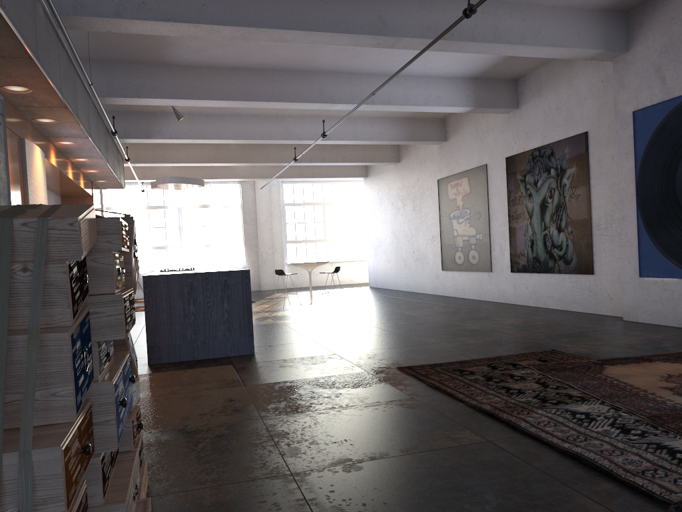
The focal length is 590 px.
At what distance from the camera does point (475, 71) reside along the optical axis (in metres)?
9.72

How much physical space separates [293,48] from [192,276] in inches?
145

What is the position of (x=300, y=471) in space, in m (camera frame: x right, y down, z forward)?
(-0.33, 1.01, 2.95)

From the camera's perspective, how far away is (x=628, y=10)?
7.46 meters

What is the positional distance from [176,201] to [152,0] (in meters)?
14.3

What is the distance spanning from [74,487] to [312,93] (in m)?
8.41

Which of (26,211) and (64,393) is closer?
(64,393)

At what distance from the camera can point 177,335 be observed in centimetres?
645

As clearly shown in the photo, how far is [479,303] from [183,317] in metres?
6.52

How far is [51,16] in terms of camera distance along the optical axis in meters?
5.58

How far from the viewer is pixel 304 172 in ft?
59.0

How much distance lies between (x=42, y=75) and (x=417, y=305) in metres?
8.06

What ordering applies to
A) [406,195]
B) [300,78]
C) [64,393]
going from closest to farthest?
[64,393]
[300,78]
[406,195]

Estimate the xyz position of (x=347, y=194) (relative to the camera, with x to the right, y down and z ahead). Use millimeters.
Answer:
(-690, -2725, 21568)

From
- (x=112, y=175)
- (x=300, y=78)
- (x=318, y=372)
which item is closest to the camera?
(x=318, y=372)

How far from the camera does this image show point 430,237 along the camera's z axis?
14.3 m

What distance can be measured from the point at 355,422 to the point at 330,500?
1.18m

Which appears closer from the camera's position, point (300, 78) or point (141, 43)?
point (141, 43)

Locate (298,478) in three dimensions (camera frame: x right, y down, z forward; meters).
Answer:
(-0.33, 1.01, 2.86)

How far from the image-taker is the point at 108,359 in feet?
7.20

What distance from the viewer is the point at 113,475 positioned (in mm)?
2121

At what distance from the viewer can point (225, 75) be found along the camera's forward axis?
8.83 meters
